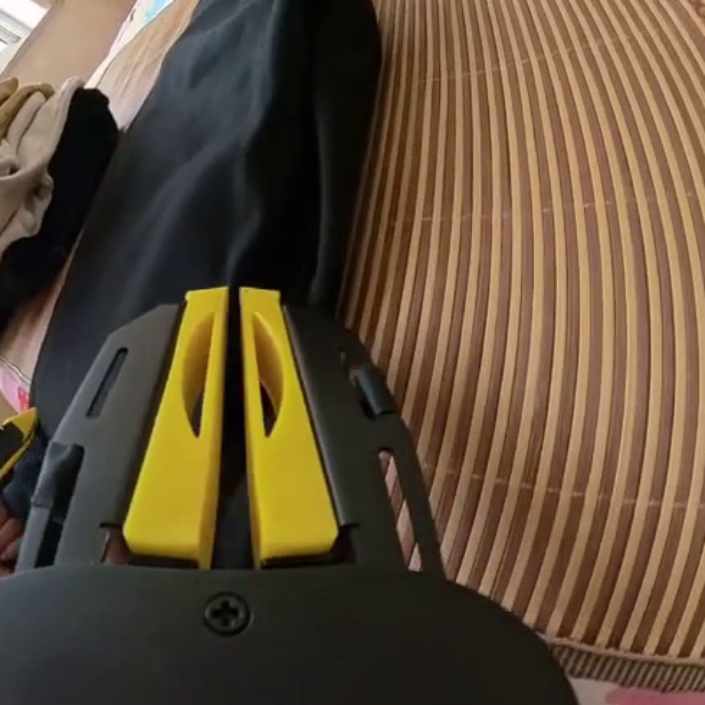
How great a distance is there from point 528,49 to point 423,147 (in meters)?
0.09

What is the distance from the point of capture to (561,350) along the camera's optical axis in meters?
0.14

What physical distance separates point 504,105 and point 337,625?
215mm

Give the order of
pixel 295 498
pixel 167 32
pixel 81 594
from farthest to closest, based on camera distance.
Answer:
1. pixel 167 32
2. pixel 295 498
3. pixel 81 594

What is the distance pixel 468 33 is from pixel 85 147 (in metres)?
0.52

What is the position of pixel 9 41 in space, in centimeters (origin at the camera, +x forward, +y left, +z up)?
(98.0, 144.1, 141.1)

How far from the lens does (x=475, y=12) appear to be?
19.9 centimetres

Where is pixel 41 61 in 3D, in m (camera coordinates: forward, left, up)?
(1.021, 1.209, 1.214)

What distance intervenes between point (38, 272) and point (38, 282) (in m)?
0.02

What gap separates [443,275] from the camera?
0.17 meters

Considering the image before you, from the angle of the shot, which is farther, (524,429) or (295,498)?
(524,429)

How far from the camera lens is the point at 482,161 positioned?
0.17m

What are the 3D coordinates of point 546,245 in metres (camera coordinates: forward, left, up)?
(0.150, -0.078, 0.039)

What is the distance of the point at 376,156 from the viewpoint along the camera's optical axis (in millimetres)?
203

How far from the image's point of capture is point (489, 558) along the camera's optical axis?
12.8cm

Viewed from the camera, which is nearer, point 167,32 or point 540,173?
point 540,173

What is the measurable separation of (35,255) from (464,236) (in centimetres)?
50.7

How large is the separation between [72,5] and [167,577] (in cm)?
217.0

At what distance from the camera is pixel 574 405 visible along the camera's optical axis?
0.13m

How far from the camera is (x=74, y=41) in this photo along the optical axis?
1.10 m

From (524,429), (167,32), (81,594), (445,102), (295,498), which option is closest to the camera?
(81,594)

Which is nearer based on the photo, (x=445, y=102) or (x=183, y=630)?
(x=183, y=630)

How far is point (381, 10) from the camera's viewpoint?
0.791 ft
